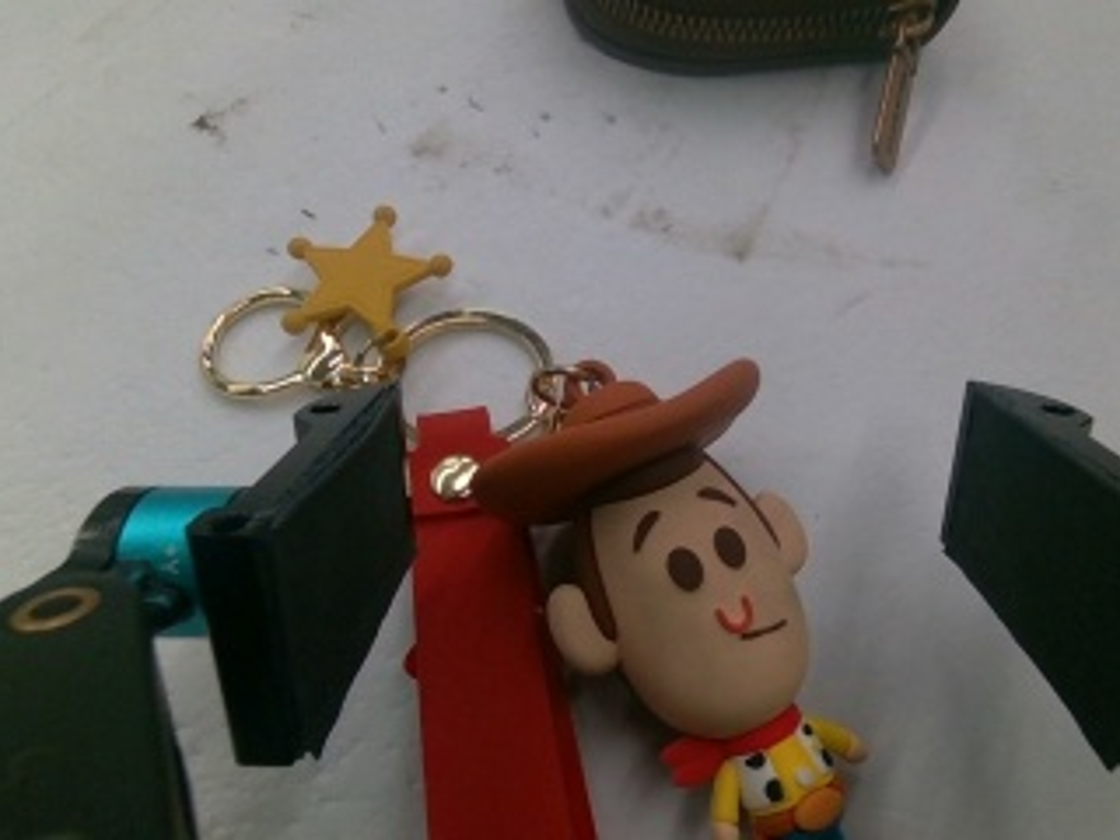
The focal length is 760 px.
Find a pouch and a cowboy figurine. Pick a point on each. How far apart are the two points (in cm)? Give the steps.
Pouch: at (677, 36), depth ≈ 16.0 cm
Cowboy figurine: at (677, 610), depth ≈ 8.9 cm
Difference across the image ≈ 10.4 cm
Depth difference = 16.0 − 8.9 = 7.1 cm
Distance = √(difference across the image² + depth difference²) = √(10.4² + 7.1²) = 12.6 cm
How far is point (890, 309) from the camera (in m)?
0.137
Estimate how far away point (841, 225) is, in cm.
14.8
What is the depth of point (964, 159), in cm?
15.6
